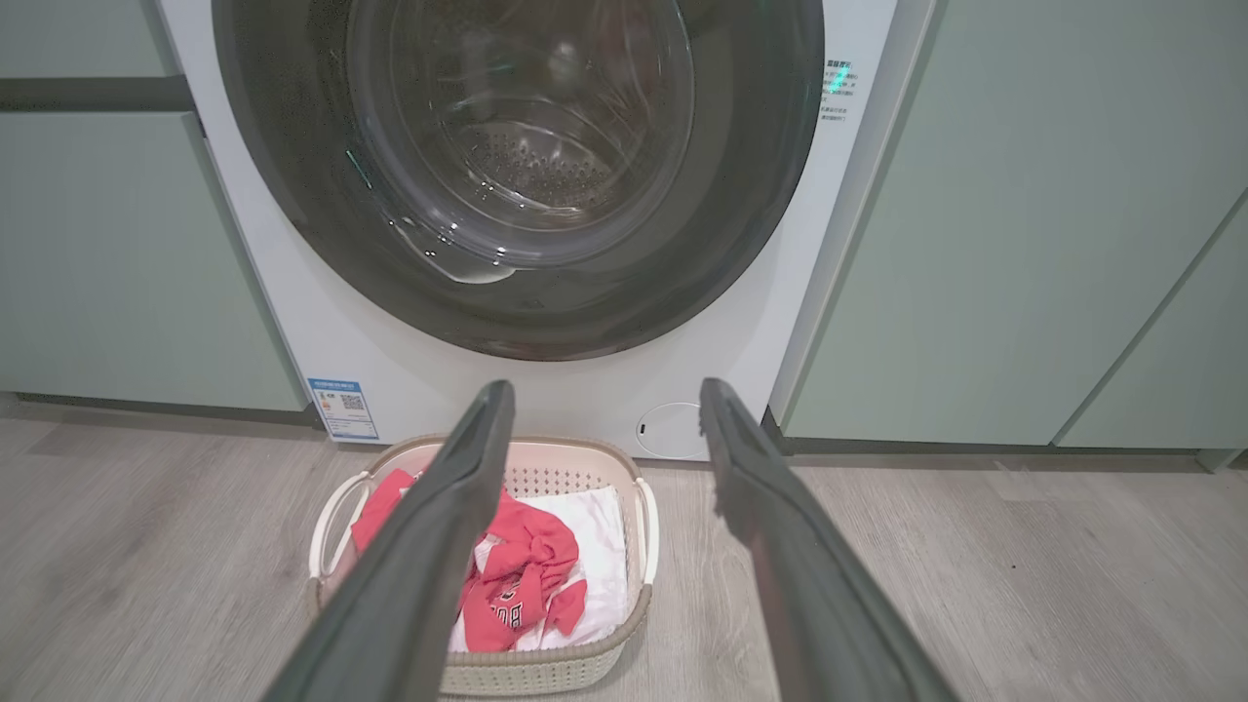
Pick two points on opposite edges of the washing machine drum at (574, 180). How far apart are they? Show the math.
Physical span ≈ 47.0 cm
Opposite edges: (265, 180), (797, 180)
Span in pixels = 797 - 265 = 532 px
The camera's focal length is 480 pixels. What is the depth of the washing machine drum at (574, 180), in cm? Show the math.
Depth = focal length * physical span / span in pixels = 480 * 47.0 / 532 = 42.4 cm
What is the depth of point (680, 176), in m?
0.436
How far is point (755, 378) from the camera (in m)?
0.600
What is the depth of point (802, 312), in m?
0.575
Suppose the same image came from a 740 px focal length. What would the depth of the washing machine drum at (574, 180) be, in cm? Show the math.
Depth = focal length * physical span / span in pixels = 740 * 47.0 / 532 = 65.4 cm
